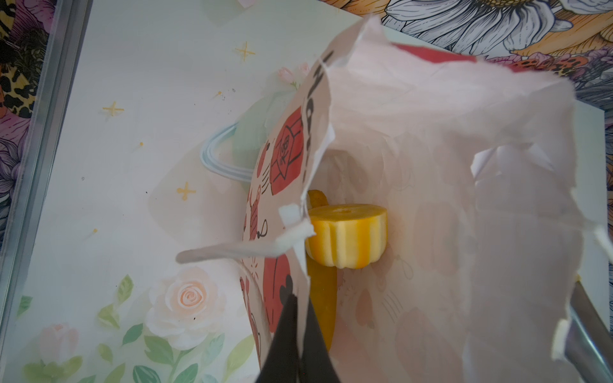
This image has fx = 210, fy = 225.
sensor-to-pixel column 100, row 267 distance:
10.5 inches
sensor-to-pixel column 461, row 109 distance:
4.4 inches
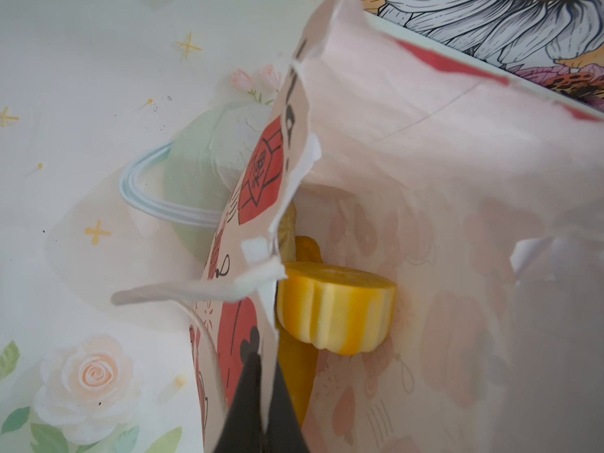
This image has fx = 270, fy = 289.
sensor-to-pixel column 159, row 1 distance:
10.9 inches
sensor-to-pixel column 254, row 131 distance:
12.4 inches
